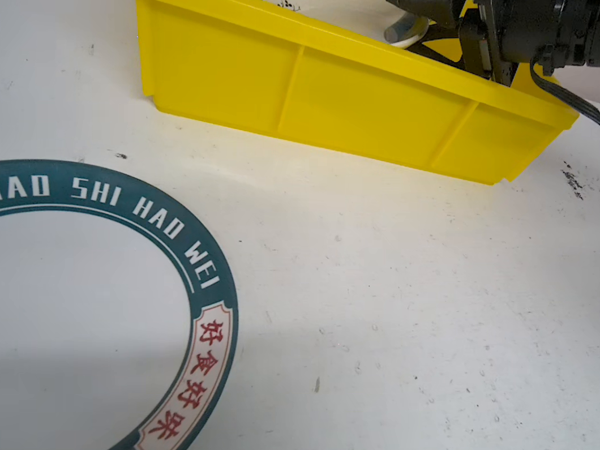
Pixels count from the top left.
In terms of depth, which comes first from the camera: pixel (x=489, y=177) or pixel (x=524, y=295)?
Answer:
Pixel (x=524, y=295)
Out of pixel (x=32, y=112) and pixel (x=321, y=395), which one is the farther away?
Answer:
Pixel (x=32, y=112)
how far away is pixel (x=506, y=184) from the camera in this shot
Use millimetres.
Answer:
406 millimeters
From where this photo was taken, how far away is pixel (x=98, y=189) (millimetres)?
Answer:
241 millimeters
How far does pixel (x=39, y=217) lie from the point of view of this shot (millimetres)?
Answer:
229 millimeters
